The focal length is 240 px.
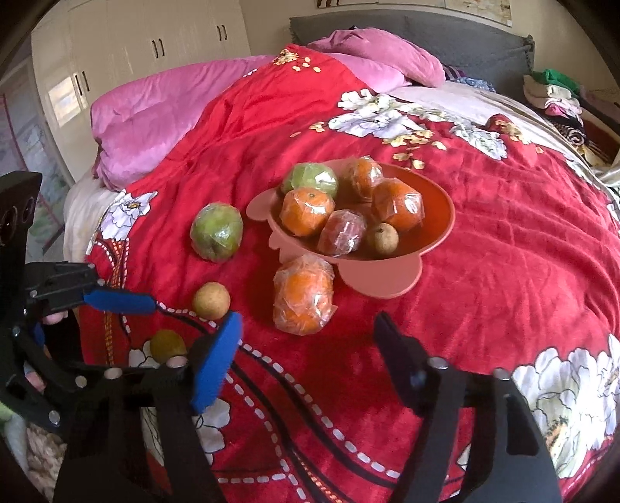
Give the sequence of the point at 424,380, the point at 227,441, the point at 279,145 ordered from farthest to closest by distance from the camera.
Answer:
the point at 279,145 → the point at 227,441 → the point at 424,380

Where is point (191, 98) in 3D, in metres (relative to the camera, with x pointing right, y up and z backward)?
(-0.228, 0.310, -0.354)

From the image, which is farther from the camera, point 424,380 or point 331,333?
point 331,333

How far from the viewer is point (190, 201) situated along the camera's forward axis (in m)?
0.235

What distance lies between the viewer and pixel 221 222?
17.6 cm

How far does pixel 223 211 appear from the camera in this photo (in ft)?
0.605

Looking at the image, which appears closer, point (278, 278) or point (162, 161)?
point (278, 278)

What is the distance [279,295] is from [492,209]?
20.1 centimetres

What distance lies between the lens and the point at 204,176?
0.273 m

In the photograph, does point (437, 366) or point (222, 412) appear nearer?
point (437, 366)

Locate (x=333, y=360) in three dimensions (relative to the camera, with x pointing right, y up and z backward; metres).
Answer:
(0.015, -0.057, -0.119)

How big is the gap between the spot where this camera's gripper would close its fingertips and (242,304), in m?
0.053

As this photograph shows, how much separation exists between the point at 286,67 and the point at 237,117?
0.157m

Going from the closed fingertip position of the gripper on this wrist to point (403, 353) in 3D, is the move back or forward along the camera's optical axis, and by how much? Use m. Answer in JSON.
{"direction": "back", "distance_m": 0.050}

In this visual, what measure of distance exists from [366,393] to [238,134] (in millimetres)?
421

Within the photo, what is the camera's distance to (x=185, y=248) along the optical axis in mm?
199

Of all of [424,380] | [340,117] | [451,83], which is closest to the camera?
[424,380]

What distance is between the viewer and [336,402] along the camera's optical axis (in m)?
0.102

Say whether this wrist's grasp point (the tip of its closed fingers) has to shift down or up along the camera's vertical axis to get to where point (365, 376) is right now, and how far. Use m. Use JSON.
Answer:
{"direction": "down", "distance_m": 0.026}

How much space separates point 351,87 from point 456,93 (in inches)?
27.12

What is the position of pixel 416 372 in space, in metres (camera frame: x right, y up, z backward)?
(0.037, -0.040, -0.068)

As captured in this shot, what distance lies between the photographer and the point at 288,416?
103 mm

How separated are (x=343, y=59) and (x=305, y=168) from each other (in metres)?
0.528

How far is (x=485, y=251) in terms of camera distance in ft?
0.451

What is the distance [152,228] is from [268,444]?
8.87 inches

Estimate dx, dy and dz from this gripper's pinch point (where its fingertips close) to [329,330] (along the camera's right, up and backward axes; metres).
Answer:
(0.012, -0.007, -0.003)

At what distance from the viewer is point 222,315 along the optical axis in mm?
150
